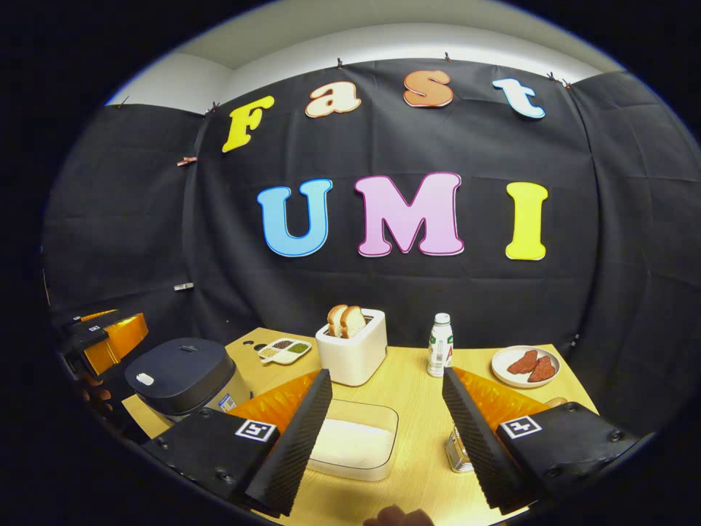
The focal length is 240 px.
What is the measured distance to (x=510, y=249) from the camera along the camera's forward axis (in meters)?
0.679

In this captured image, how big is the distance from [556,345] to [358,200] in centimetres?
106.9

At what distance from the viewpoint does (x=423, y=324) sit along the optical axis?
0.810m

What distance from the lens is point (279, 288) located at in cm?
93.0

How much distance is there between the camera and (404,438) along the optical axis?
33.8cm

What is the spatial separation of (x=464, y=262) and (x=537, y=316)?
1.333 feet

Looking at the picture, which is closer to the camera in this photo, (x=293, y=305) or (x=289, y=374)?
(x=289, y=374)

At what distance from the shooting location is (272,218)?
0.881 meters

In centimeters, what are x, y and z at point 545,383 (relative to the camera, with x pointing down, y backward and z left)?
(35.2, -35.7, -48.0)

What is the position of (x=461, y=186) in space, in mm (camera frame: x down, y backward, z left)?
(-304, -701, -370)

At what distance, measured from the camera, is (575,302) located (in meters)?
0.600

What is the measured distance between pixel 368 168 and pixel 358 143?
126 mm

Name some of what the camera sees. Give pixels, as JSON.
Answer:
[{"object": "clear rice tray", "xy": [353, 442]}, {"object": "rice cooker", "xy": [183, 376]}]

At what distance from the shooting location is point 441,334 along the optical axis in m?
0.527

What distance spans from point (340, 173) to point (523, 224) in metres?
0.695

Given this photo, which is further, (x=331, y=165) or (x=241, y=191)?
(x=241, y=191)

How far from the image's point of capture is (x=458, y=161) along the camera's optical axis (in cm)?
69.0
